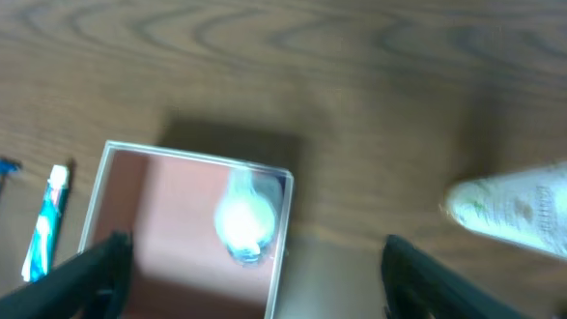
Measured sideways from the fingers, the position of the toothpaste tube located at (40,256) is 27 cm to the left.
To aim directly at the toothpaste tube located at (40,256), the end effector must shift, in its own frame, down.
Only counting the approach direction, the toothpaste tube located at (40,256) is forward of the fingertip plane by 22 cm.
